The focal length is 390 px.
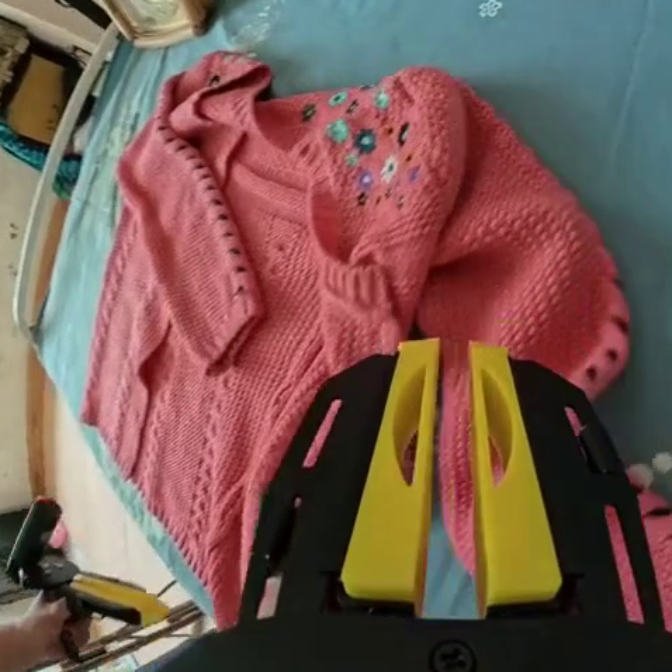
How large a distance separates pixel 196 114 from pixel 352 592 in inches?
20.07

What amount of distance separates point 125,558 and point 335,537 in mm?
2418

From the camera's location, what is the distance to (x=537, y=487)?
0.066 metres

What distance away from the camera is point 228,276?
1.301 ft

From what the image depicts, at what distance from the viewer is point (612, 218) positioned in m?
0.200

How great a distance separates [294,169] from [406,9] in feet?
0.629

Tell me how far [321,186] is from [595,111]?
0.725ft

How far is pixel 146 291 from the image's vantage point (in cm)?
50.9

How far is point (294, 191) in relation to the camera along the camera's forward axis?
0.352 metres

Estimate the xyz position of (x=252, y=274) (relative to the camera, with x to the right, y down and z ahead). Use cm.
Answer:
(-7.9, -5.6, 37.1)

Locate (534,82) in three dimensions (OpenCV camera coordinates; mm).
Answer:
(133, -193, 231)

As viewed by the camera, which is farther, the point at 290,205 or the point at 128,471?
the point at 128,471

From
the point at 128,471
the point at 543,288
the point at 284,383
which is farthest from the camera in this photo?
the point at 128,471

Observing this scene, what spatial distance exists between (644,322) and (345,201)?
237mm

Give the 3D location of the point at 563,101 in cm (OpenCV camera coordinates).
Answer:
(14.8, -17.2, 21.9)

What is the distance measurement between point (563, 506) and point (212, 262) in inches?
16.17

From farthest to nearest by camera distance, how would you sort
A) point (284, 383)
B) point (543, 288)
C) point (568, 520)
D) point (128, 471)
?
point (128, 471) > point (284, 383) > point (543, 288) > point (568, 520)

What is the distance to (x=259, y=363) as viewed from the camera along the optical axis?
36.5cm

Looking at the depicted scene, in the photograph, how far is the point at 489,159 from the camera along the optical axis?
0.752 feet

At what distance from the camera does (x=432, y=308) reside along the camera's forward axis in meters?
0.247

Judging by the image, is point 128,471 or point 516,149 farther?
point 128,471

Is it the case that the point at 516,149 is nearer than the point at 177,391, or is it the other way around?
the point at 516,149

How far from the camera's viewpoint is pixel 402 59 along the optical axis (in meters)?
0.303
